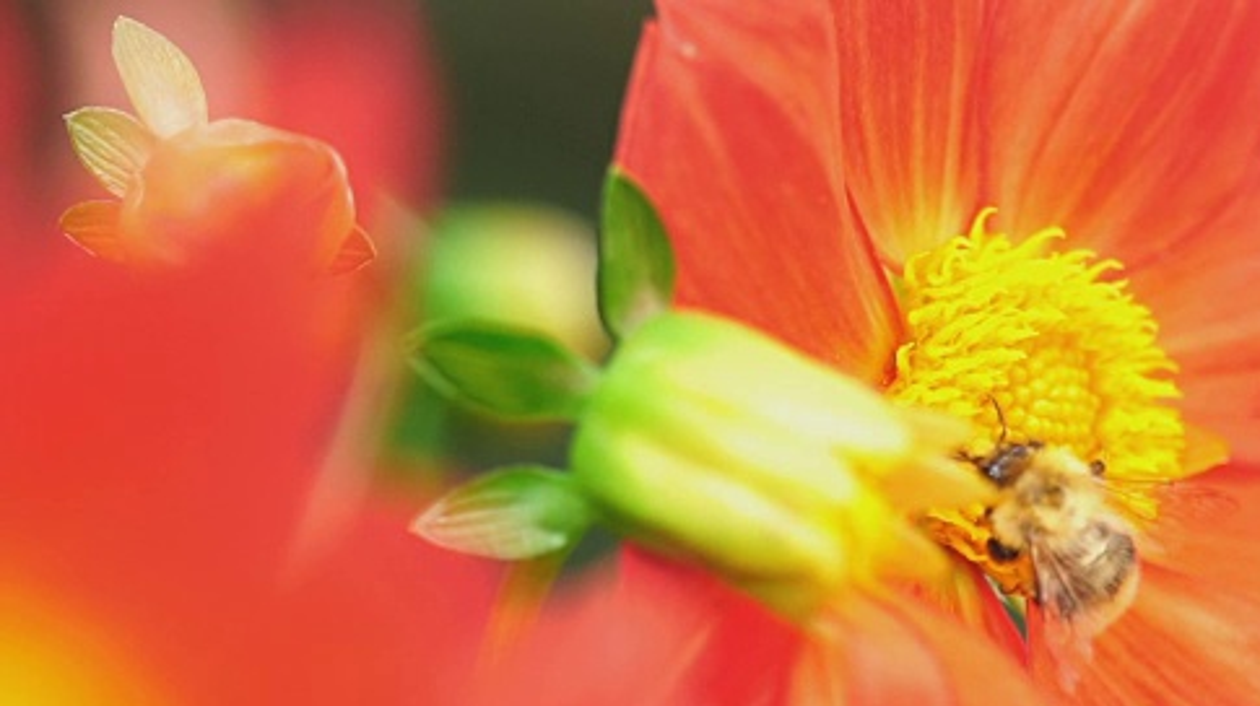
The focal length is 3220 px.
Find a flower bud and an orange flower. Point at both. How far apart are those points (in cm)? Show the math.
Flower bud: at (765, 463), depth ~ 17.3 cm
Orange flower: at (203, 175), depth ~ 17.3 cm
Gap in the image plane ~ 3.4 cm
Depth gap = 17.3 - 17.3 = 0.0 cm
Distance = sqrt(gap in the image plane**2 + depth gap**2) = sqrt(3.4**2 + 0.0**2) = 3.4 cm
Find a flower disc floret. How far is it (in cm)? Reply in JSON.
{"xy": [1037, 364], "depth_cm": 22.7}
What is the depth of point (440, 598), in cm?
13.3
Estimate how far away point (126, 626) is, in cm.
13.4
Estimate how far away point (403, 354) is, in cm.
17.8
